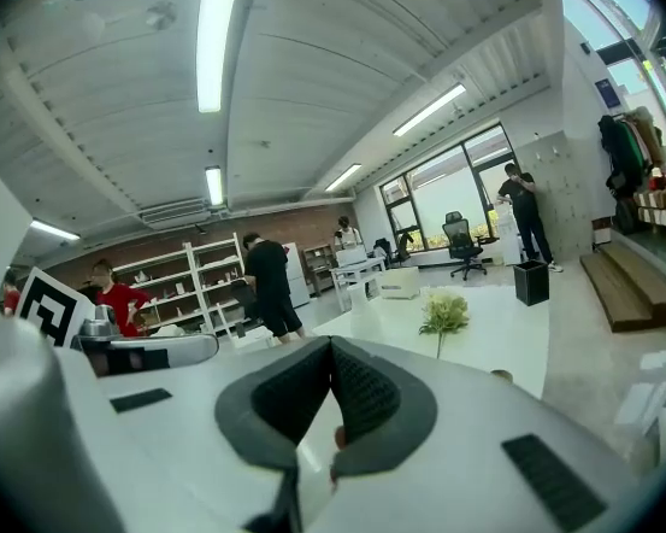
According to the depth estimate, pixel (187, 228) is 341 centimetres from the camera.
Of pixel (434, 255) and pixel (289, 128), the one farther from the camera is pixel (434, 255).
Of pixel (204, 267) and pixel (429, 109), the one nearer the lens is pixel (429, 109).
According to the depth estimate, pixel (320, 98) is 162 centimetres from the camera.
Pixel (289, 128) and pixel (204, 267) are 300 centimetres apart.
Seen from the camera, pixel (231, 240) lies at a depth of 341 centimetres.
